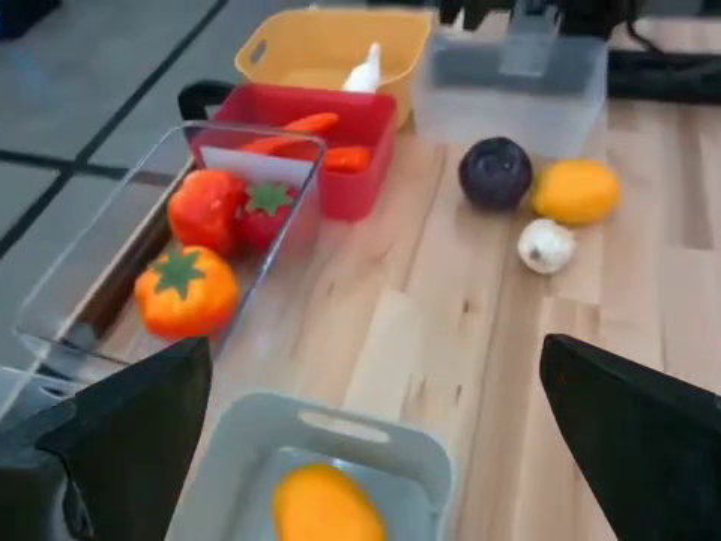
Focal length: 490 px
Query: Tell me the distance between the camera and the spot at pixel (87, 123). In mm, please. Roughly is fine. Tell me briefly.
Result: 2135 mm or so.
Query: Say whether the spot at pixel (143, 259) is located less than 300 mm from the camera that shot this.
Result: No
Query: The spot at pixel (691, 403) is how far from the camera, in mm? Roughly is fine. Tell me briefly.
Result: It's 75 mm away.
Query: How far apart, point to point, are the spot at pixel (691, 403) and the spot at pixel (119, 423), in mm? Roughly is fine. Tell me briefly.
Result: It comes to 85 mm.
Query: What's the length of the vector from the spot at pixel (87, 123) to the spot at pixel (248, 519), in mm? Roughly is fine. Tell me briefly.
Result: They're about 2314 mm apart.
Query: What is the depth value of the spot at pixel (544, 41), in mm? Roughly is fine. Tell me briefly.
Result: 554 mm from the camera.
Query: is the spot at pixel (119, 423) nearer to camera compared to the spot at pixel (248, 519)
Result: Yes
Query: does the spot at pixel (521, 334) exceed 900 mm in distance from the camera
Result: No
